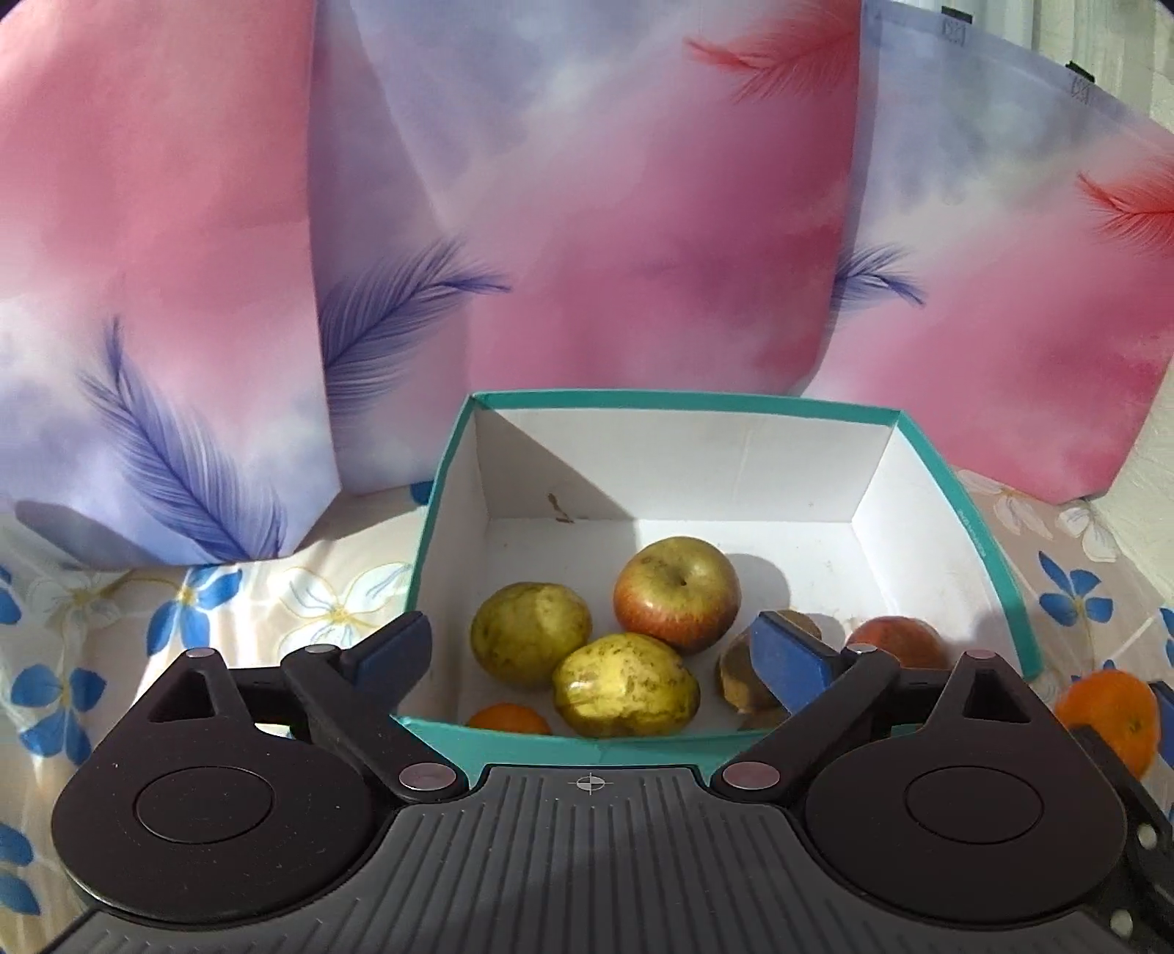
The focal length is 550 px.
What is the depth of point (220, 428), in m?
0.295
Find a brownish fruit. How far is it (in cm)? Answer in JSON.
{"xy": [737, 671], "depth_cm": 26.1}
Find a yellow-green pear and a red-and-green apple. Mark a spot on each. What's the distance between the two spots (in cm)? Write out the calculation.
Yellow-green pear: at (529, 632), depth: about 25.6 cm
Red-and-green apple: at (676, 593), depth: about 27.4 cm
Gap in the image plane: about 7.5 cm
Depth gap = 27.4 - 25.6 = 1.8 cm
Straight-line distance = sqrt(gap in the image plane^2 + depth gap^2) = sqrt(7.5^2 + 1.8^2) = 7.7 cm
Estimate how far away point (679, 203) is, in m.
0.331
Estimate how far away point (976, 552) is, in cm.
24.2
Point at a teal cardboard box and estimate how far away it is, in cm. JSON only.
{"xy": [987, 553], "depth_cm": 23.3}
